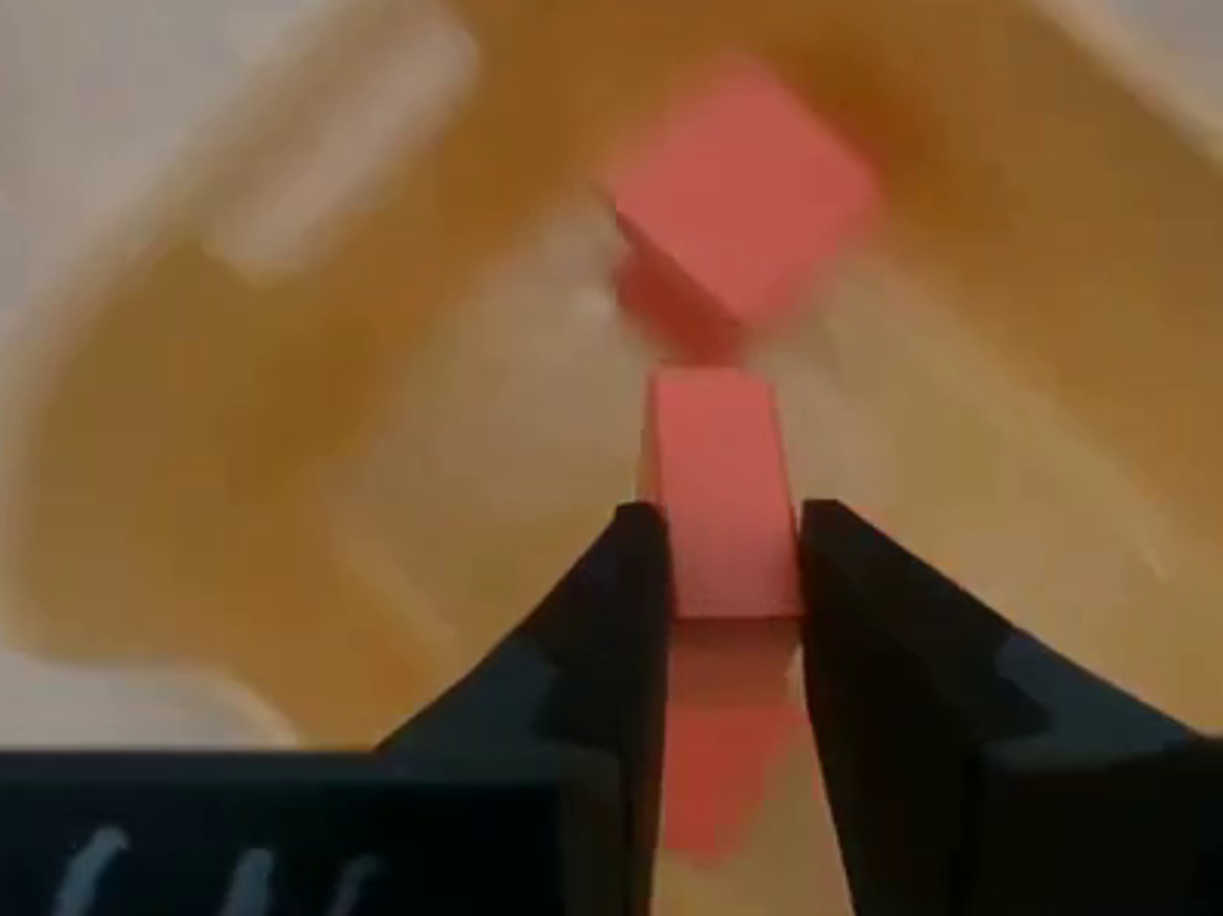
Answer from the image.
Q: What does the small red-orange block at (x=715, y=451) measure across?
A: Measured across, the small red-orange block at (x=715, y=451) comes to 0.016 m.
